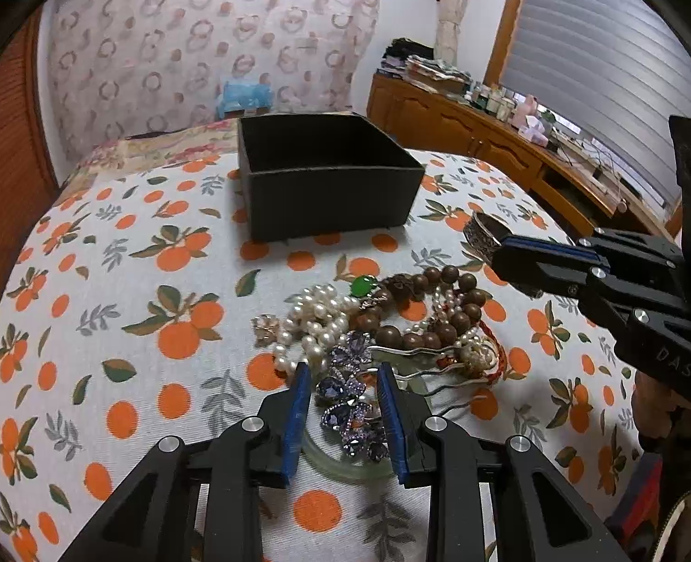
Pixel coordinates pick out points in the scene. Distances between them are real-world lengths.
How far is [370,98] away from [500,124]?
1188 millimetres

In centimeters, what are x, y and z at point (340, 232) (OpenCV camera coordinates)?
(-0.4, -3.8, 21.6)

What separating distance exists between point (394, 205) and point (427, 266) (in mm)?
53

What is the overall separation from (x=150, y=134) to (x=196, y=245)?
53.11 inches

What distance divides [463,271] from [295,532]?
209 mm

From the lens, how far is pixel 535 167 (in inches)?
39.70

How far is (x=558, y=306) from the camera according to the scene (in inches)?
8.37

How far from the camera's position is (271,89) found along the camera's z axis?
163.0 cm

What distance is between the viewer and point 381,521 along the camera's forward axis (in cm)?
9.2

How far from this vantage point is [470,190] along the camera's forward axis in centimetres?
32.2

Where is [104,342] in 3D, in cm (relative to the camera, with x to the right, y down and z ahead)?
(-14.7, 3.4, 12.2)

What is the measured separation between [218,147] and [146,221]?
0.952 m

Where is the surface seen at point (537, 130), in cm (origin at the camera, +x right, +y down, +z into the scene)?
(96.1, -77.7, 103.1)

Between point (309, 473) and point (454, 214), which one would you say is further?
point (454, 214)

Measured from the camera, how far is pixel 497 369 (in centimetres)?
15.4

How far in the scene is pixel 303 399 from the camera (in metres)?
0.094

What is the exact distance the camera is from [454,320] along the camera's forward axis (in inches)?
6.28

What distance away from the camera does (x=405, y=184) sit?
7.81 inches

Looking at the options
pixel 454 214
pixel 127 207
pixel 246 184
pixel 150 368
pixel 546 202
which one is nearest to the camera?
pixel 150 368

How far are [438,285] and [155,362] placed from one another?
18.3 centimetres

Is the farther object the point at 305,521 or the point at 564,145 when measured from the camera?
the point at 564,145

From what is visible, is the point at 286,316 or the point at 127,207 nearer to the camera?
the point at 286,316

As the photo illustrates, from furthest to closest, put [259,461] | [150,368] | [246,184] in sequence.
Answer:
[246,184]
[150,368]
[259,461]
